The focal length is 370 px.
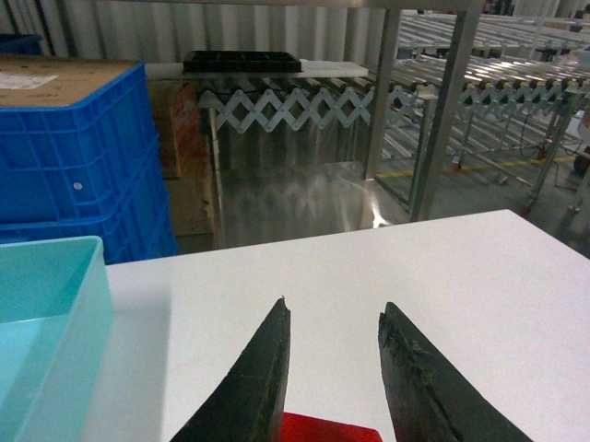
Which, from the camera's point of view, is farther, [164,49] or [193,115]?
[164,49]

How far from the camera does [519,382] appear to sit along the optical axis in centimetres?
38.4

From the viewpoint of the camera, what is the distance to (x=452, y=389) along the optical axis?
0.07 metres

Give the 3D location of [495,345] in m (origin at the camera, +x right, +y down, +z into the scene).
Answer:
(0.225, 0.134, 0.425)

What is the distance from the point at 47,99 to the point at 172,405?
45.0cm

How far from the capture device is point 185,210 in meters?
1.03

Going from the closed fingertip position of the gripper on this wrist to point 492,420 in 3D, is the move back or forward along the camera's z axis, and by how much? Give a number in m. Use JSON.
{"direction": "back", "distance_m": 0.036}

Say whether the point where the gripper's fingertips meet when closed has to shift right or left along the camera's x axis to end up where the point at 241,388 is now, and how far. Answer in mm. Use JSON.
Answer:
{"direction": "left", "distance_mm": 20}

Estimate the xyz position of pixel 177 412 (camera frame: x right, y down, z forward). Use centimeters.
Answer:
(-11.4, 16.9, 34.2)

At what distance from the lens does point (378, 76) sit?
1241mm

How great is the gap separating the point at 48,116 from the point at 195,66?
1.14 meters

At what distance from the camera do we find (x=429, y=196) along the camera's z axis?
1066 mm

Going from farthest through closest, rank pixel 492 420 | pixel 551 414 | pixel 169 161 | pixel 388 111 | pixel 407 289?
pixel 388 111 → pixel 169 161 → pixel 407 289 → pixel 551 414 → pixel 492 420

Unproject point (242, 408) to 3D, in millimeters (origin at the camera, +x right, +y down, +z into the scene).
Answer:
(-10, 31, 64)

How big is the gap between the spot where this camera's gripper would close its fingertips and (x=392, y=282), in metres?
0.43

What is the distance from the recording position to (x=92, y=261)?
35.9 cm

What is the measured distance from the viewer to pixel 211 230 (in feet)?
3.55

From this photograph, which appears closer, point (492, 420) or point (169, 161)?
point (492, 420)

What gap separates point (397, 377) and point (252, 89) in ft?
4.95

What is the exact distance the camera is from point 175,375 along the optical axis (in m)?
0.38

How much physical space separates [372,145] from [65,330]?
1.22 meters

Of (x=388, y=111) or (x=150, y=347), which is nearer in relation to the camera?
(x=150, y=347)

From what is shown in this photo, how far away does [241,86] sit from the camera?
1455 mm

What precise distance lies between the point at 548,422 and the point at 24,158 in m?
0.66

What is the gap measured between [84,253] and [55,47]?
180.1cm

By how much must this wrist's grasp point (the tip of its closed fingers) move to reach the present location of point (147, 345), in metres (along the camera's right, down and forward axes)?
(-0.177, 0.104, 0.303)

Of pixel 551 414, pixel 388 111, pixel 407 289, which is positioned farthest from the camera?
pixel 388 111
